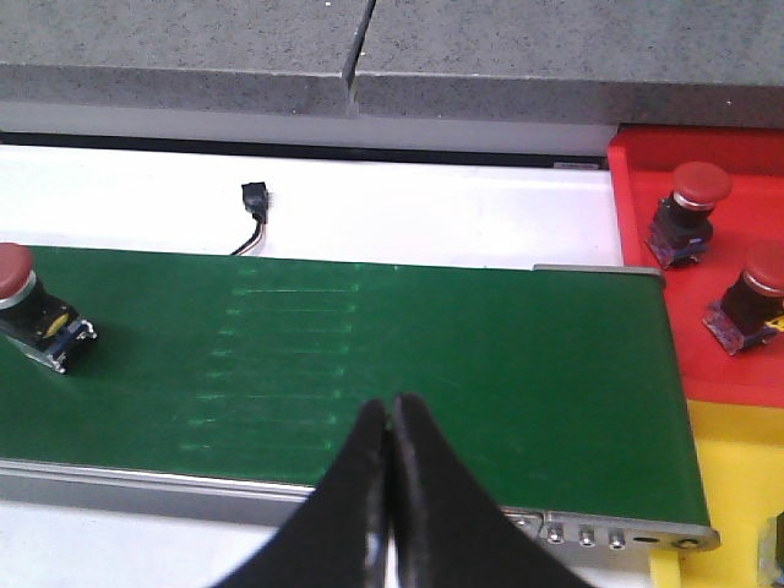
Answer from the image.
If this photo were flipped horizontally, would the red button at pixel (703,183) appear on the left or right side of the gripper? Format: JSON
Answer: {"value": "left"}
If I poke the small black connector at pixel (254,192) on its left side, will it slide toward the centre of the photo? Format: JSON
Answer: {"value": "yes"}
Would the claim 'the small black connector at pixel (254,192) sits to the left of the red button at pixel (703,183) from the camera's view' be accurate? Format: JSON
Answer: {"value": "yes"}
